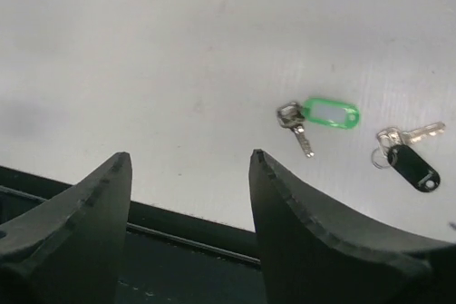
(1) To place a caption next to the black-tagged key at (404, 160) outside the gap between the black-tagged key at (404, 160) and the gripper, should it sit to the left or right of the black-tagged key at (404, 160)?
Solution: right
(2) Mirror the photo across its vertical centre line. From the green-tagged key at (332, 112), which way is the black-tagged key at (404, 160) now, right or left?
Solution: left
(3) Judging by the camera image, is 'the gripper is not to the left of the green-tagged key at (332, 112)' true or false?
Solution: false
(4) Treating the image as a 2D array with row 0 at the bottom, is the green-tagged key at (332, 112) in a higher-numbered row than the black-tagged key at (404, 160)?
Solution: yes
